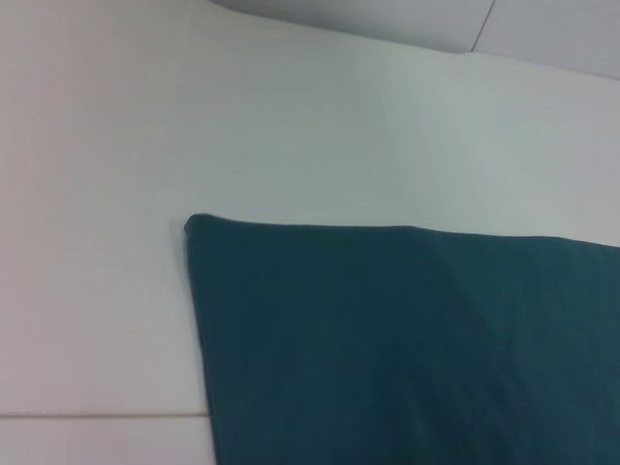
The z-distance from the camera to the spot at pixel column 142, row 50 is 57.7 centimetres.
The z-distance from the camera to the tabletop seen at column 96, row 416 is 28.5 centimetres.
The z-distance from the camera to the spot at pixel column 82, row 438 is 27.6 centimetres.
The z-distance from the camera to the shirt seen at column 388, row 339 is 37.0 centimetres.
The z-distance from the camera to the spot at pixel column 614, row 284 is 47.5 centimetres.
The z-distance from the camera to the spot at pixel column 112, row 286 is 34.8 centimetres.
